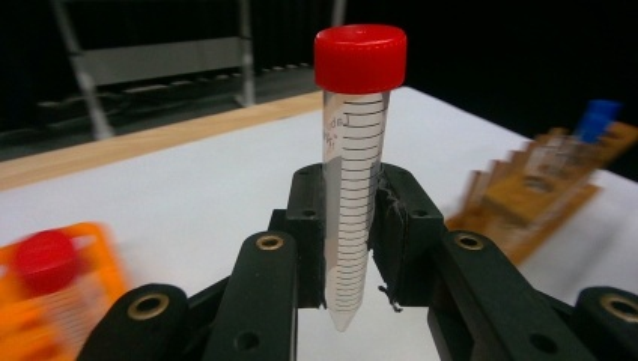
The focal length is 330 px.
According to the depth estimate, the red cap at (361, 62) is 5.9 centimeters from the camera.
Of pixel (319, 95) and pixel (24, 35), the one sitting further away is pixel (24, 35).
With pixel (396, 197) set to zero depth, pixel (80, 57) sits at 124.0 centimeters.
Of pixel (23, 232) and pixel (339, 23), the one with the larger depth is pixel (339, 23).
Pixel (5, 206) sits 29.0 centimeters from the camera.
